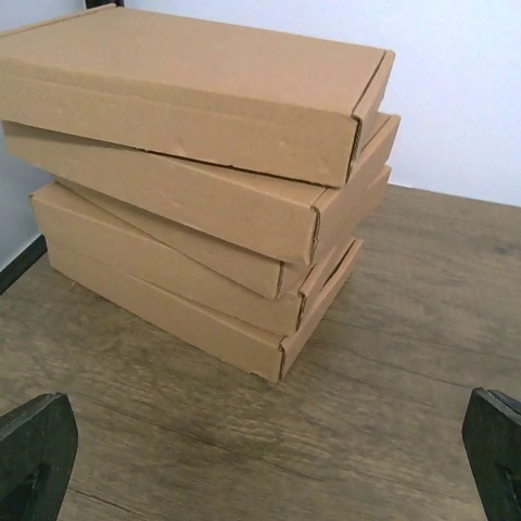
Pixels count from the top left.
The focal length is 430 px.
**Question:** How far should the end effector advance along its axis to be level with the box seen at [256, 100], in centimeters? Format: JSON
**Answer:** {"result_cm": 11.4}

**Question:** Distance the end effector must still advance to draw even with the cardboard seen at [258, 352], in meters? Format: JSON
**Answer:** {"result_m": 0.135}

